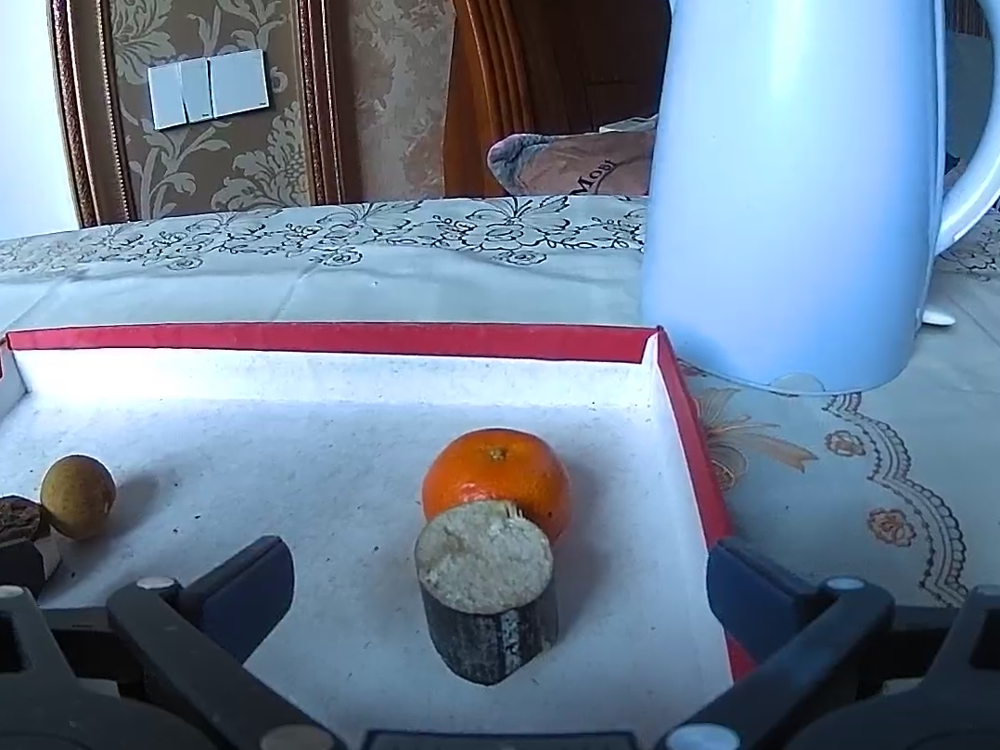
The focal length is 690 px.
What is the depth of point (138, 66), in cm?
76.3
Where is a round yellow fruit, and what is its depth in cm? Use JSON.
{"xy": [80, 490], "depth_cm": 20.0}
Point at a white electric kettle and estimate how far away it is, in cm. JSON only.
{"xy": [801, 213], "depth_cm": 26.3}
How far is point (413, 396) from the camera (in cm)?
27.4
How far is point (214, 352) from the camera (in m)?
0.277
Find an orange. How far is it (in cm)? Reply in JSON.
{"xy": [486, 464], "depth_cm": 19.0}
